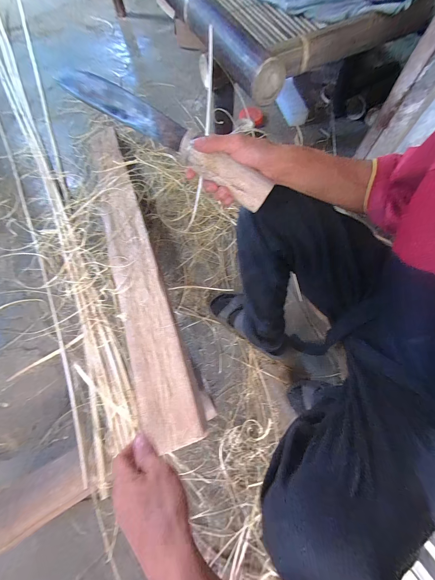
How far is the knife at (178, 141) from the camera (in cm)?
29.8
